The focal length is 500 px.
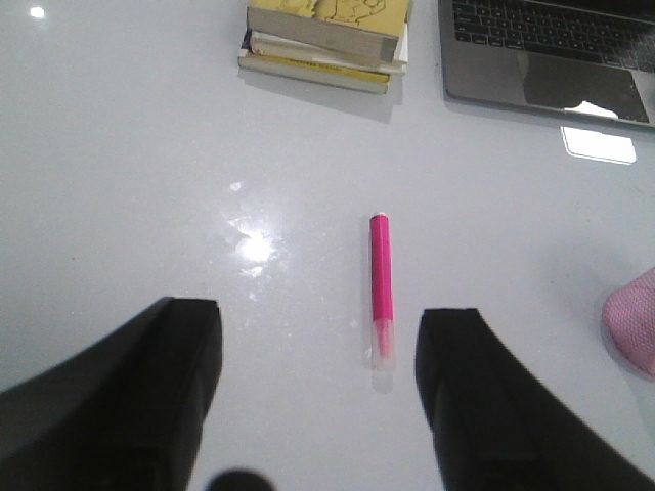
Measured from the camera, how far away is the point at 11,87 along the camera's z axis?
455 millimetres

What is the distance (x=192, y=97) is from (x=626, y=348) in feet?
1.401

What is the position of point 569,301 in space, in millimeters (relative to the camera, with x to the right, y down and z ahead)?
(197, 64, 413)

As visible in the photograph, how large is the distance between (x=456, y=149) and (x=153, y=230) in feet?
0.949

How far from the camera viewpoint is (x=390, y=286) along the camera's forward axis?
1.258ft

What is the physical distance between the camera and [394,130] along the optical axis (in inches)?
19.39

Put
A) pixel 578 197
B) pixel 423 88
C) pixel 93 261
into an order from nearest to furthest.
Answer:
1. pixel 93 261
2. pixel 578 197
3. pixel 423 88

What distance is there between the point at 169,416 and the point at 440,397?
0.048 metres

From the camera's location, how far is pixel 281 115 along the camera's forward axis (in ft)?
1.586

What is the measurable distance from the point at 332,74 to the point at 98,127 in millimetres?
224

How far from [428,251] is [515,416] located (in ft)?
1.128

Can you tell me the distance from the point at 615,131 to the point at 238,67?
1.310ft

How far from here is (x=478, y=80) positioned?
536 mm

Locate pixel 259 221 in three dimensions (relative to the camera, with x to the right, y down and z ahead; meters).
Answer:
(-0.057, -0.001, 0.414)

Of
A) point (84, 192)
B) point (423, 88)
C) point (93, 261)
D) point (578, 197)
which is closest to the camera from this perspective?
point (93, 261)

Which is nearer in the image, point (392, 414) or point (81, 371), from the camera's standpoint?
point (81, 371)

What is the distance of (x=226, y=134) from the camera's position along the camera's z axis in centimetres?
46.0

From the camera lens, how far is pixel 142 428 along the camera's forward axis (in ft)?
0.252

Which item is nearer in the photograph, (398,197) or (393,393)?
(393,393)

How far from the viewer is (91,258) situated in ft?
1.231

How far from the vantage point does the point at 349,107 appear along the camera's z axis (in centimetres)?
50.1

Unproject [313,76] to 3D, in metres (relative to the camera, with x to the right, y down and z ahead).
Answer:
(-0.015, -0.148, 0.508)

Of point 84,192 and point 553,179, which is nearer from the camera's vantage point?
point 84,192
